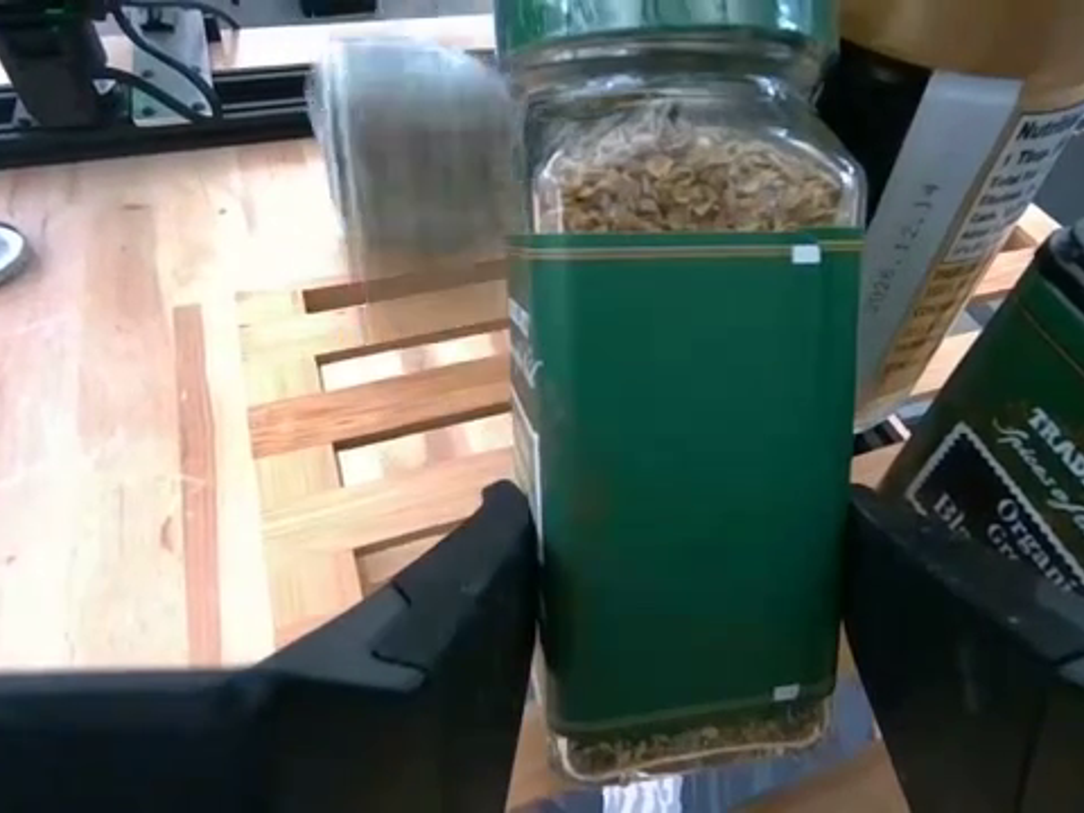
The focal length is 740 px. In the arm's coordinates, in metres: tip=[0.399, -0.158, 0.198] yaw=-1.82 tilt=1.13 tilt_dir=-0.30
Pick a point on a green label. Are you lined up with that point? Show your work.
Green label: pixel (680, 330)
Spot straight below the gripper: (685, 527)
Offset right in the picture ~ -0.007 m
Offset up in the picture ~ 0.001 m
Picture right, in the arm's axes = (cos(yaw), sin(yaw)) = (cos(-1.82), sin(-1.82)) = (-0.247, -0.969)
Picture up, in the arm's axes = (-sin(yaw), cos(yaw)) = (0.969, -0.247)
Move = offset right * picture right + offset up * picture up = -0.007 * (-0.247, -0.969) + 0.001 * (0.969, -0.247) = (0.003, 0.007) m
New position = tip + move = (0.399, -0.158) + (0.003, 0.007) = (0.402, -0.151) m
Length of the move = sqrt(0.003**2 + 0.007**2) = 0.008 m
Lined up (within 0.02 m)? 0.008 < 0.02, so yes
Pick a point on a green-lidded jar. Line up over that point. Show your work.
Green-lidded jar: pixel (687, 249)
Spot straight below the gripper: (685, 527)
Offset right in the picture ~ -0.007 m
Offset up in the picture ~ 0.007 m
Picture right, in the arm's axes = (cos(yaw), sin(yaw)) = (cos(-1.82), sin(-1.82)) = (-0.247, -0.969)
Picture up, in the arm's axes = (-sin(yaw), cos(yaw)) = (0.969, -0.247)
Move = offset right * picture right + offset up * picture up = -0.007 * (-0.247, -0.969) + 0.007 * (0.969, -0.247) = (0.009, 0.005) m
New position = tip + move = (0.399, -0.158) + (0.009, 0.005) = (0.408, -0.153) m
Length of the move = sqrt(0.009**2 + 0.005**2) = 0.010 m
Already lined up (within 0.02 m)? 0.010 < 0.02, so yes
